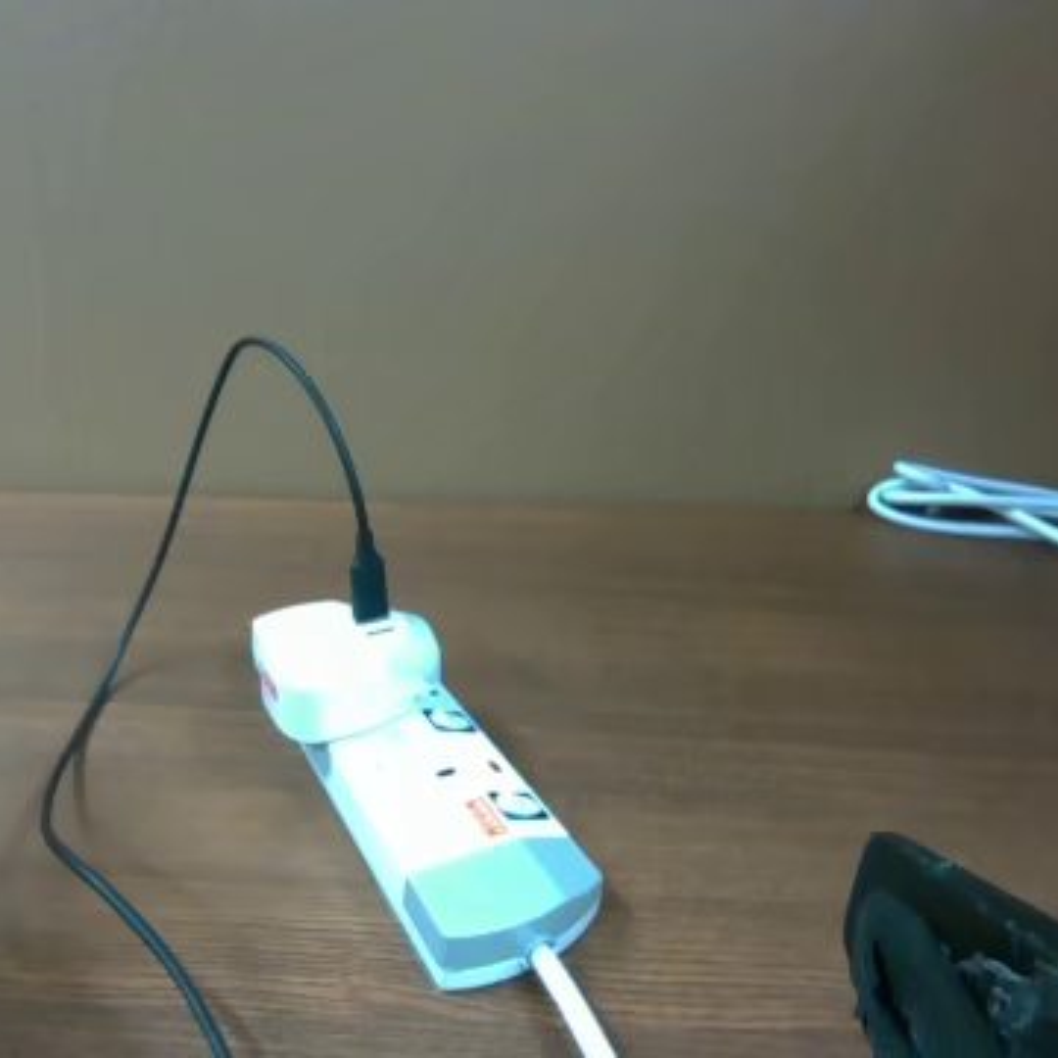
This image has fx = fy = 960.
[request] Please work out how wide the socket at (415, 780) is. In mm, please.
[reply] 65
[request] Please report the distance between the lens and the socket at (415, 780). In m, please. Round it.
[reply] 0.35
